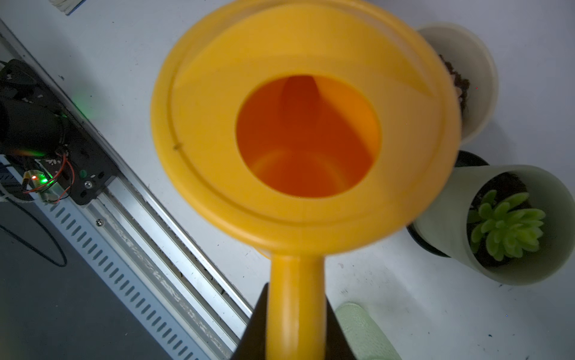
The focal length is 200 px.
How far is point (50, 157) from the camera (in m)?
0.266
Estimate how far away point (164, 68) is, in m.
0.061
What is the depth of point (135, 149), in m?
0.283
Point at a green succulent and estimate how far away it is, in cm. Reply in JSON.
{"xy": [512, 230], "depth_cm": 18.0}
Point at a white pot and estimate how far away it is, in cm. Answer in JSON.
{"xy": [462, 49], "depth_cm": 18.3}
